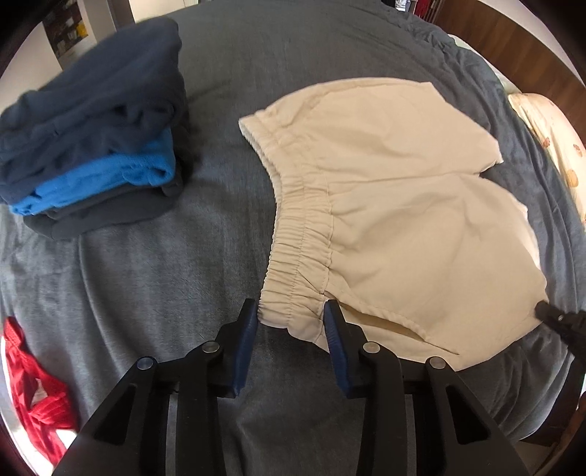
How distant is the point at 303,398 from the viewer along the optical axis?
133 mm

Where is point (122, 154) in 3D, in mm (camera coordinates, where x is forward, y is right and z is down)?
(122, -127, -71)

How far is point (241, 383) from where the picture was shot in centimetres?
6.9

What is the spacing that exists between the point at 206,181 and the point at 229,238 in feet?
0.223

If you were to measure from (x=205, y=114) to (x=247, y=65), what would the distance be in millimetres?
135

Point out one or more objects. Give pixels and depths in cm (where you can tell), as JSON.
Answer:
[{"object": "patterned pillow", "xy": [549, 146]}, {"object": "grey bedcover", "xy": [175, 278], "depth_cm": 16.3}, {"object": "red garment", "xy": [33, 380]}]

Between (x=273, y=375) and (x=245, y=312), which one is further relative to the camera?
(x=273, y=375)

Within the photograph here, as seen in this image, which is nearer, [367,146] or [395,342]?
[395,342]

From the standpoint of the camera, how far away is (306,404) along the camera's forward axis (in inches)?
5.17

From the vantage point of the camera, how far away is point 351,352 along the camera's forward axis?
0.245ft

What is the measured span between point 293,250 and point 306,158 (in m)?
0.088

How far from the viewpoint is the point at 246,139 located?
21.2cm

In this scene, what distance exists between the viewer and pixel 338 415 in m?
0.129

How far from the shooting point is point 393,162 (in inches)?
7.60

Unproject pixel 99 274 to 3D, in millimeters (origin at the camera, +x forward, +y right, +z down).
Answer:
(157, -184, 23)

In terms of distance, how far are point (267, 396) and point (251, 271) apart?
0.094m

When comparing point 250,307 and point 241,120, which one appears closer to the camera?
point 250,307

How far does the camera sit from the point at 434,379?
0.054m
